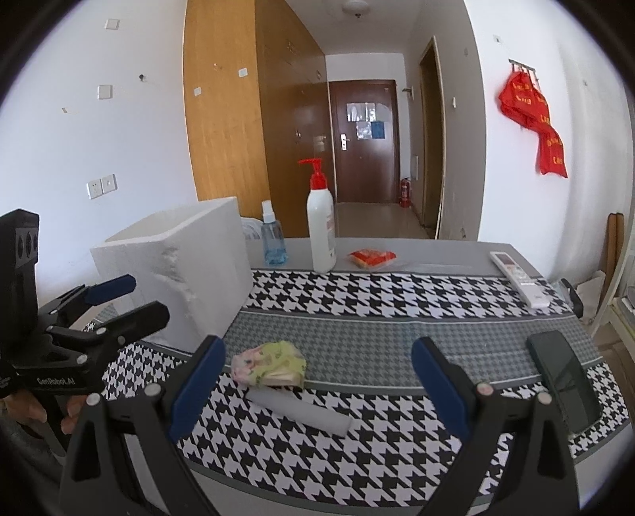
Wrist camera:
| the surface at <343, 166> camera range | 141 in. |
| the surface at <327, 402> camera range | 8 in. |
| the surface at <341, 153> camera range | 137 in. |
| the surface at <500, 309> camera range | 12 in. |
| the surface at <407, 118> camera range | 117 in. |
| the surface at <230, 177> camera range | 57 in. |
